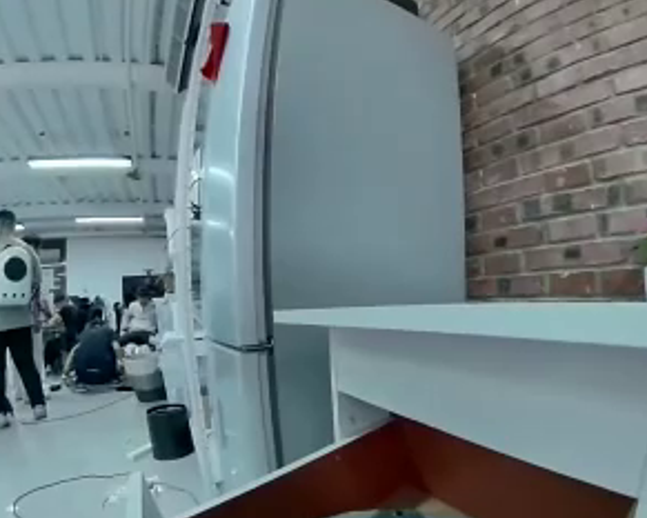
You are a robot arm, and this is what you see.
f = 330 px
1. Distance of the point at [494, 130] from camera < 50 centimeters? (Y/N)
N
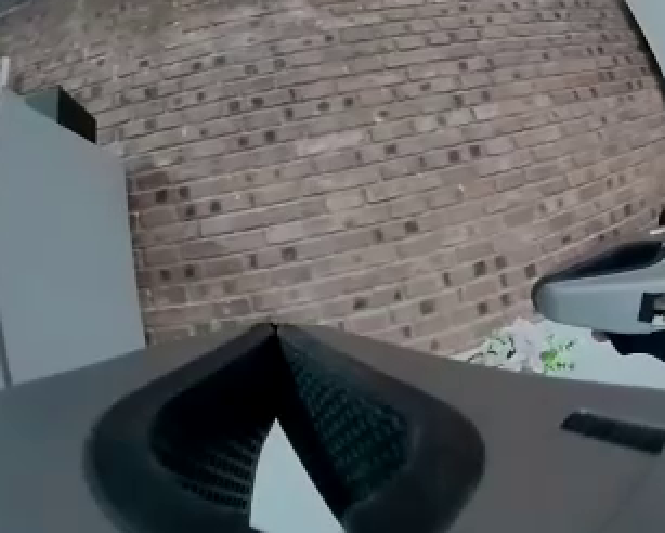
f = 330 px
2. Distance of the point at [209, 31] from camera < 40 centimeters? (Y/N)
N
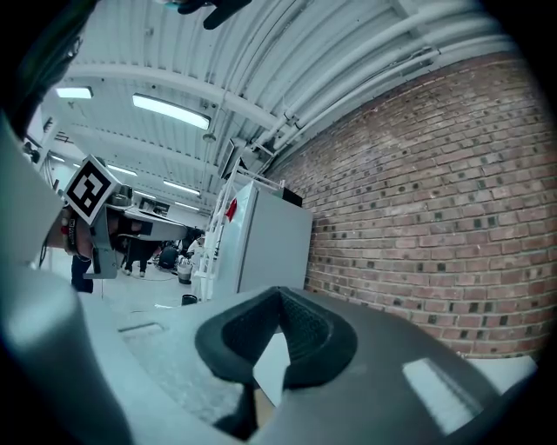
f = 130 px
3. Distance of the point at [247, 122] from camera < 320 centimeters? (Y/N)
Y
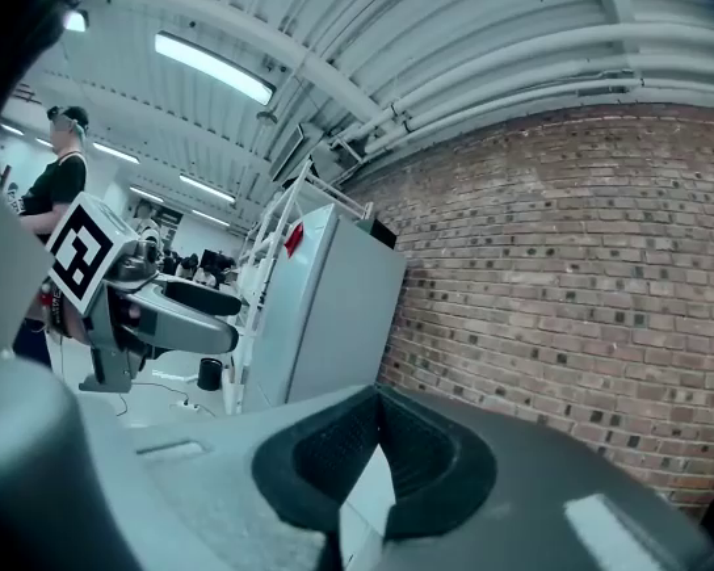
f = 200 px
4. Distance of the point at [561, 301] from camera < 33 centimeters? (Y/N)
N
